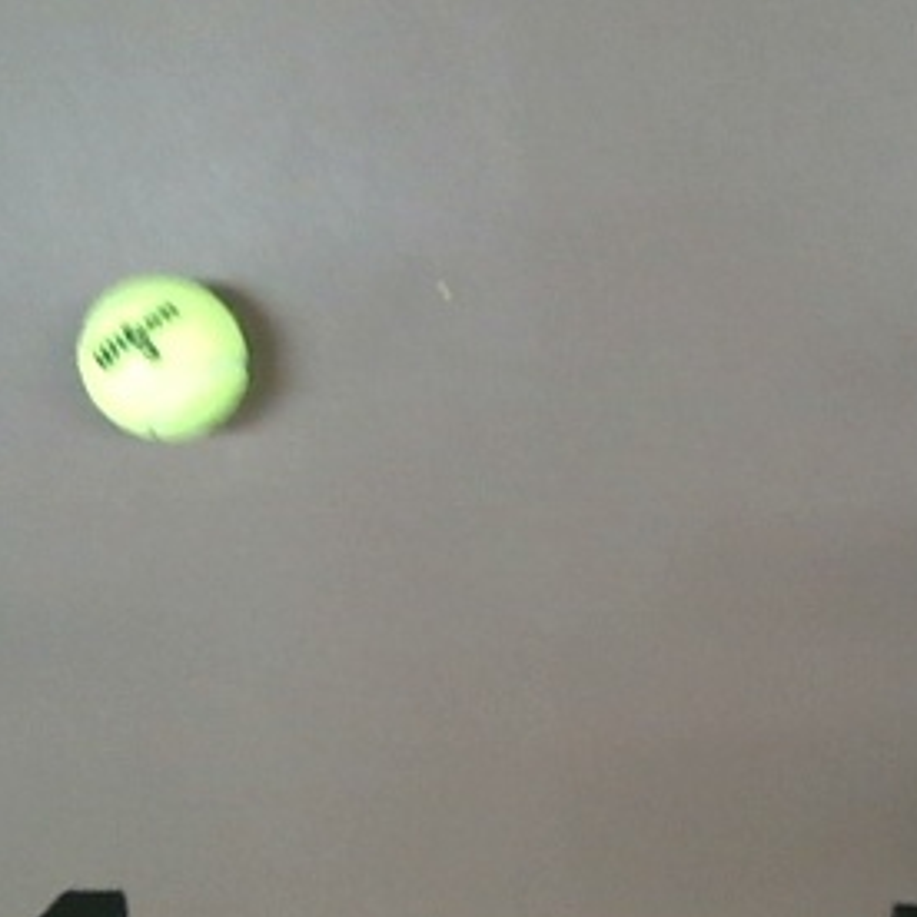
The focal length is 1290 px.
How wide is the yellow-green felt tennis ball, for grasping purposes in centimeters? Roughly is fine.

7

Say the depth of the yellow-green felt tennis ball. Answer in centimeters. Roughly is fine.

53

